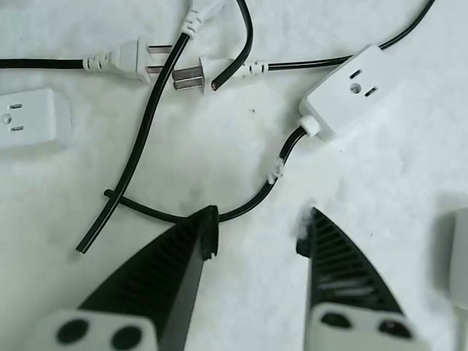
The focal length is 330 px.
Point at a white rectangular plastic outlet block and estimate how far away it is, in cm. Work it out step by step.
Pixel: (34, 116)
Edges: (34, 91), (36, 145)
Apparent size = √((36 − 34)² + (145 − 91)²) = 54 px
True size ≈ 2.9 cm
Distance from the camera = focal length × true size ÷ apparent size = 330 × 2.9 ÷ 54 = 17.7 cm
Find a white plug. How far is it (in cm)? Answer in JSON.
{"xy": [194, 77], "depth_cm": 18.1}
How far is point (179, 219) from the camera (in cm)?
17.3
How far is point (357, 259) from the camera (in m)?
0.104
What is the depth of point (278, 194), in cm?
18.0
